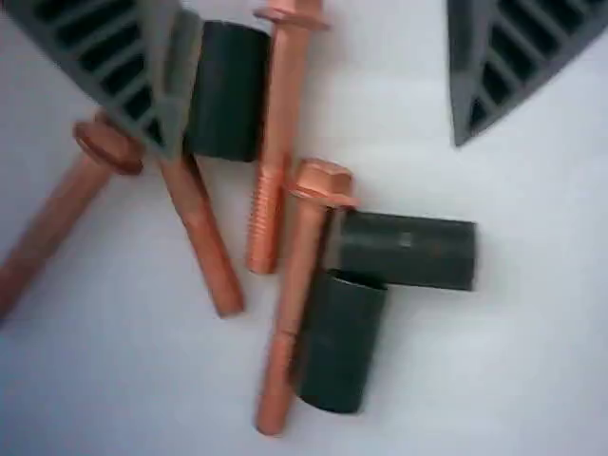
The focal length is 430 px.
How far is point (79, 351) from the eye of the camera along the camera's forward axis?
22.2cm

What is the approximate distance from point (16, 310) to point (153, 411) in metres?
0.086

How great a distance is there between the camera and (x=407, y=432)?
24.3cm

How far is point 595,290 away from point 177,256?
9.08 inches

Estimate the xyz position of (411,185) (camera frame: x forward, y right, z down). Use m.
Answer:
(0.231, 0.063, -0.020)

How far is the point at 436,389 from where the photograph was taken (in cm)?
24.5

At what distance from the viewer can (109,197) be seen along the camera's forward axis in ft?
0.724

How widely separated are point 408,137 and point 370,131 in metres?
0.021

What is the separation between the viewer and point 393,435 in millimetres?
242

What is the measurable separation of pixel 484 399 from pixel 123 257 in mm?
215

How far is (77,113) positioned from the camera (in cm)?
21.5

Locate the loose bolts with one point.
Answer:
[276,142]

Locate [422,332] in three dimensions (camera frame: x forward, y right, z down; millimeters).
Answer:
(242, 72, 62)

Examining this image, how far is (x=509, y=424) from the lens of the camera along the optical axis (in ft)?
0.814

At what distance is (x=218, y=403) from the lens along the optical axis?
231 millimetres
